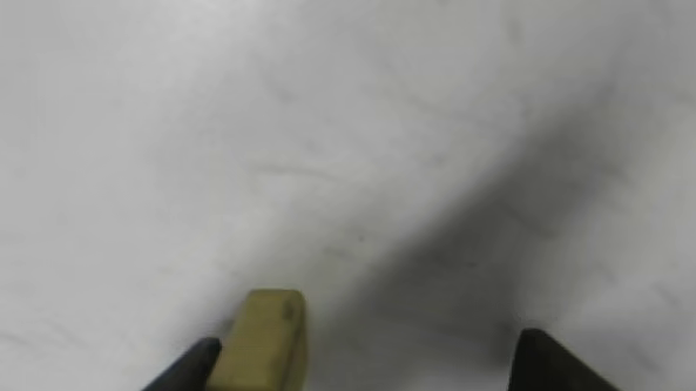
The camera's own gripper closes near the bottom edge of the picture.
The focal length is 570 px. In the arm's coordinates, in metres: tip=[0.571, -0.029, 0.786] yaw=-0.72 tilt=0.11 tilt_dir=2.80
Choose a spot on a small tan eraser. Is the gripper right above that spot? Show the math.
Small tan eraser: pixel (259, 378)
Going straight down, the gripper lands at: (376, 349)
Error right in the picture ≈ -0.018 m
Error up in the picture ≈ 0.014 m (measured in the arm's xy plane; from this camera angle, the point appears below the landing spot)
Picture right, in the arm's axes = (cos(yaw), sin(yaw)) = (cos(-0.72), sin(-0.72)) = (0.752, -0.659)
Picture up, in the arm's axes = (-sin(yaw), cos(yaw)) = (0.659, 0.752)
Move = error right · picture right + error up · picture up = -0.018 · (0.752, -0.659) + 0.014 · (0.659, 0.752) = (-0.004, 0.022) m
New position = tip + move = (0.571, -0.029) + (-0.004, 0.022) = (0.567, -0.007) m
Distance to move = √((-0.004)² + 0.022²) = 0.022 m
Lined up (within 0.02 m)? 0.022 ≥ 0.02, so no
